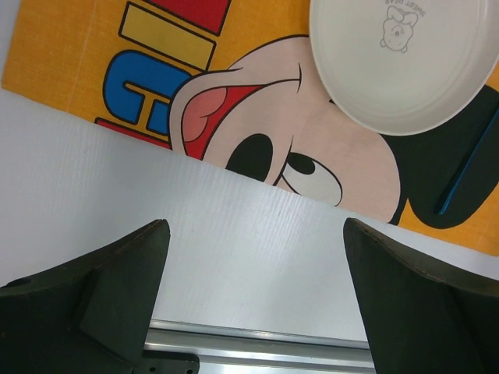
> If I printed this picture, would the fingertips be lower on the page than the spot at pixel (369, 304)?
no
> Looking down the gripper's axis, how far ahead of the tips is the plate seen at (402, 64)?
approximately 0.20 m
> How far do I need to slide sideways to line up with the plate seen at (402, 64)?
right by 0.14 m
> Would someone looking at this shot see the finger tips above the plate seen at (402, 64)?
no
